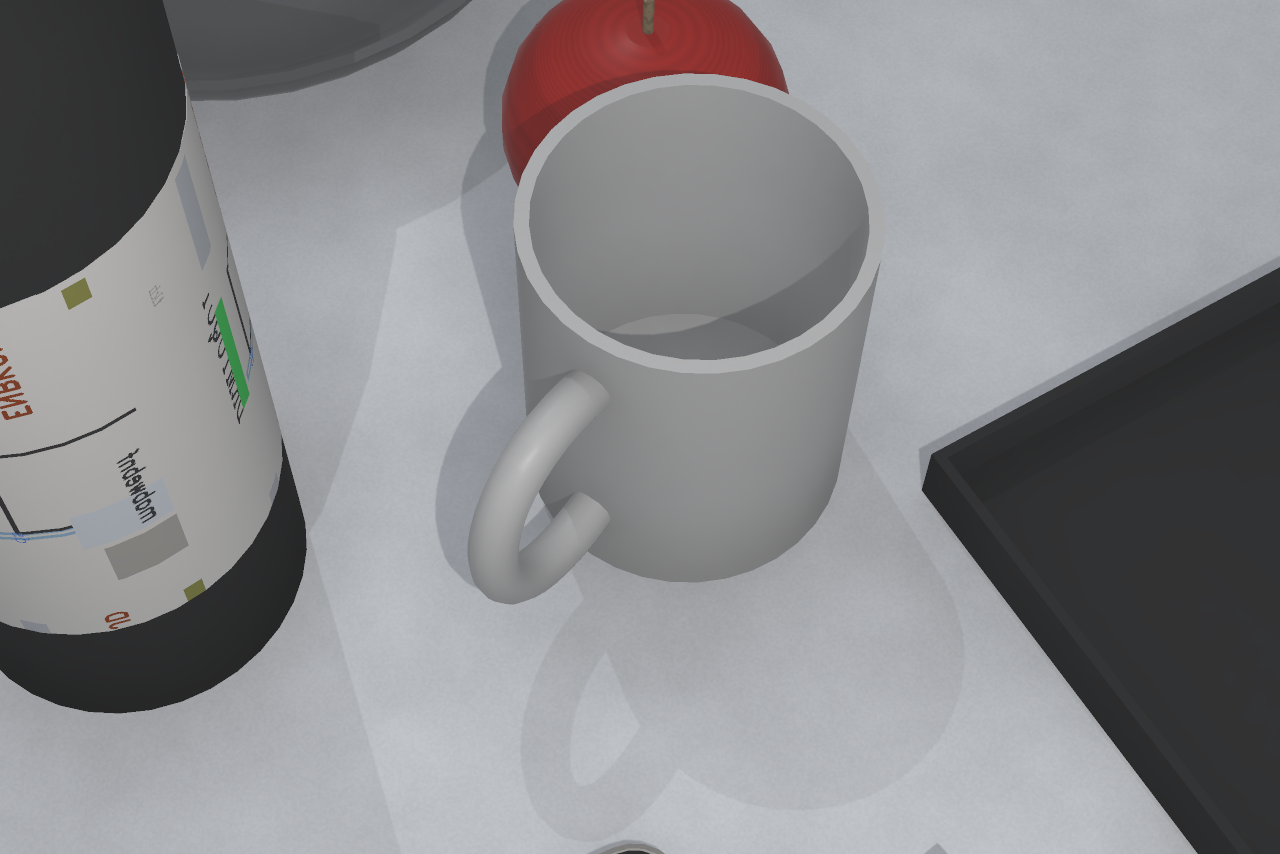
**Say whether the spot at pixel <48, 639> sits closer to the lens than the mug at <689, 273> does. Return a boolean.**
true

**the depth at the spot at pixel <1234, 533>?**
Around 45.4 centimetres.

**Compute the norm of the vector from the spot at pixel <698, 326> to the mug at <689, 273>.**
Best guess: 1.7 centimetres.

